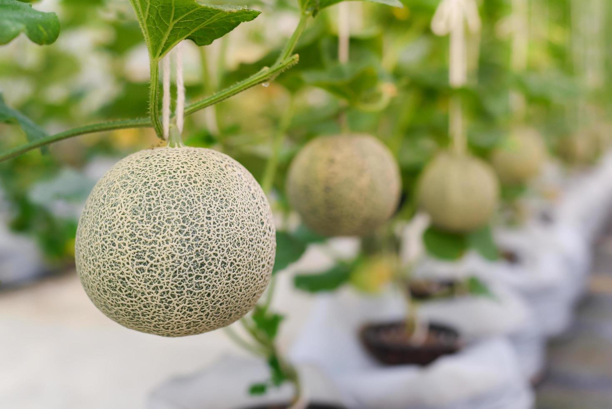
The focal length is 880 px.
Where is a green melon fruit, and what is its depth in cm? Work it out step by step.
Position in the image: (176, 241)
Edge pixels: (77, 263), (272, 221)
Apparent size = √((272 − 77)² + (263 − 221)²) = 199 px
Actual size ≈ 13.9 cm
Distance = focal length × actual size ÷ apparent size = 880 × 13.9 ÷ 199 = 61.5 cm
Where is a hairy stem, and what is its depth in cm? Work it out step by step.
Position in the image: (155, 98)
Edge pixels: (153, 59), (158, 137)
Apparent size = √((158 − 153)² + (137 − 59)²) = 78 px
Actual size ≈ 5.7 cm
Distance = focal length × actual size ÷ apparent size = 880 × 5.7 ÷ 78 = 64.3 cm
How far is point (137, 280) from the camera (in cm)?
61.0
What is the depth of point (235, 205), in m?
0.627
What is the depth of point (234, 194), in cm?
63.0
